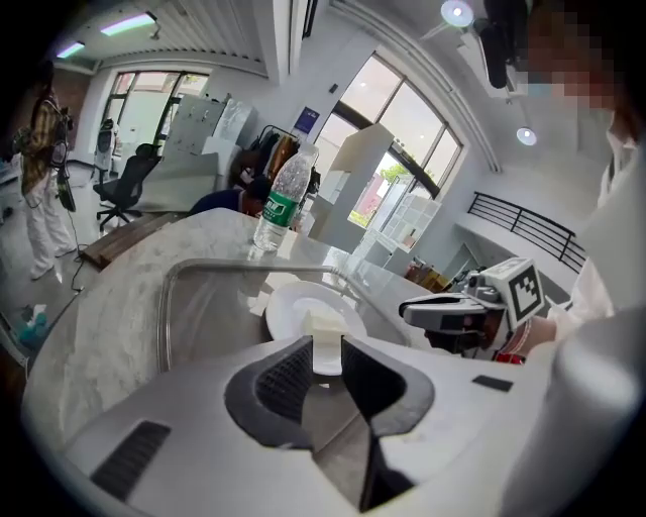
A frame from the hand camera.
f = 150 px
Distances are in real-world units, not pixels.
1. Any idea how far point (243, 287) is from point (347, 156)? Roughly is fine.
Approximately 2.2 m.
2. point (227, 162) further than 0.7 m from cam
Yes.
3. Tell me the distance between point (446, 239) and point (227, 162). Roughly is fine.
Approximately 5.8 m.
4. distance from camera to point (331, 175)? Roughly is fine.
Approximately 2.1 m.
5. Quick one: depth of point (446, 239)? Roughly is fine.
Approximately 4.0 m.
6. Find the depth of point (347, 156). Roughly is fine.
Approximately 1.8 m.
7. Out of point (418, 224) and point (243, 287), which one is the farther away?
Point (418, 224).
